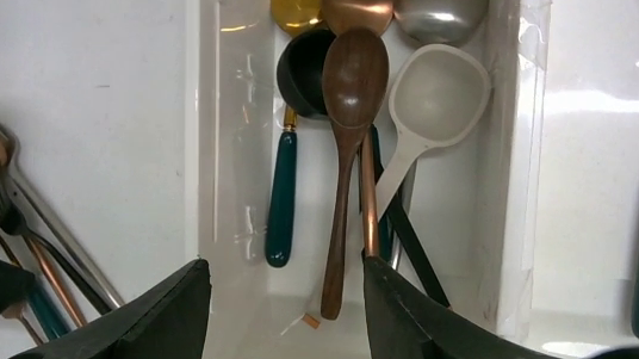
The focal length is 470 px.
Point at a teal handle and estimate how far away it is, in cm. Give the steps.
Position in the image: (283, 204)
Edge pixels: (275, 267), (291, 126)
Span in pixels = √((291 − 275)² + (267 − 126)²) = 142 px
Physical span ≈ 8.6 cm
Depth = focal length × physical span ÷ span in pixels = 470 × 8.6 ÷ 142 = 28.5 cm
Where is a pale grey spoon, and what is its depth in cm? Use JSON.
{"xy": [438, 97], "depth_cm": 23.8}
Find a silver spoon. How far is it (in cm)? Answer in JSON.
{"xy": [441, 1], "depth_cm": 24.8}
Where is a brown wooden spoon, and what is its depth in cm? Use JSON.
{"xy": [351, 85], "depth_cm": 23.1}
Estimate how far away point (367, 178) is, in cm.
24.6
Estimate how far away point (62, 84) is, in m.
0.33
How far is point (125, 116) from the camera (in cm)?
32.1
